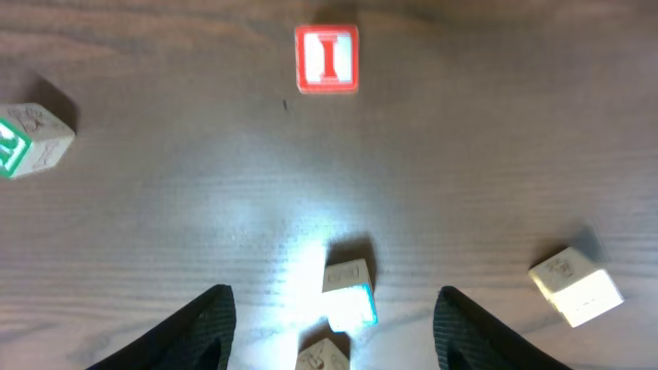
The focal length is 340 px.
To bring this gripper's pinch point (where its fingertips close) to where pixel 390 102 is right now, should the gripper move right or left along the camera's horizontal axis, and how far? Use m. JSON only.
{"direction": "right", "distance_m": 0.035}

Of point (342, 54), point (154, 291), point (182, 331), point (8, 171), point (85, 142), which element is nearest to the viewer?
point (182, 331)

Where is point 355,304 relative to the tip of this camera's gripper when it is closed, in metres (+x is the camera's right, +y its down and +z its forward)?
(0.015, 0.038, 0.106)

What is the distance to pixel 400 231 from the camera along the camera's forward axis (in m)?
0.22

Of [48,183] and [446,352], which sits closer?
[446,352]

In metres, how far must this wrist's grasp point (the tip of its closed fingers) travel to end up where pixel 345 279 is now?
0.12

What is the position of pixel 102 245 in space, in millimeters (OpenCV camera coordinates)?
(-159, 41, 229)

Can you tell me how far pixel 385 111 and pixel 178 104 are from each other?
0.12 m

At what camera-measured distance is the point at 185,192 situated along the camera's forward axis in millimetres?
216

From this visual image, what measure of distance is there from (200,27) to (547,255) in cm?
25.7

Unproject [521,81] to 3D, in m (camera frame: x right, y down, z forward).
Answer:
(0.108, -0.059, 0.189)

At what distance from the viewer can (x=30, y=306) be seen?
0.809 feet

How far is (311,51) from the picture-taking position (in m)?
0.16

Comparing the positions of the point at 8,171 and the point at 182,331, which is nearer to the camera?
the point at 182,331

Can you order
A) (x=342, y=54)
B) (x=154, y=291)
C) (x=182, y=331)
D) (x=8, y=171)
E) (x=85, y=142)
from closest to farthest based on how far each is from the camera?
1. (x=182, y=331)
2. (x=342, y=54)
3. (x=8, y=171)
4. (x=85, y=142)
5. (x=154, y=291)

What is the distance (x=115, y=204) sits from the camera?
0.721ft

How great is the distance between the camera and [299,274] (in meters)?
0.23

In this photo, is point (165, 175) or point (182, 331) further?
point (165, 175)

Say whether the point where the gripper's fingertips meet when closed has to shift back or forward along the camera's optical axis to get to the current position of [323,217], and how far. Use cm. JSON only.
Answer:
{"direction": "forward", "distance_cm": 12.2}

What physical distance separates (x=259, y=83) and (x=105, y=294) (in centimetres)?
19.2

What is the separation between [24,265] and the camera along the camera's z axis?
23.7cm

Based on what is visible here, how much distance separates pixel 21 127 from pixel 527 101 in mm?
282

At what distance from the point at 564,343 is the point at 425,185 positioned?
0.16 meters

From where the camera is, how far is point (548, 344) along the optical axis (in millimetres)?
239

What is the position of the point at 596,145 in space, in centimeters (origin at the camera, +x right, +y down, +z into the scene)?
(15.8, -2.4, 19.7)

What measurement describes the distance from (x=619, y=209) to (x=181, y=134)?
0.911ft

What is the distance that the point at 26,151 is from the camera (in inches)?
7.04
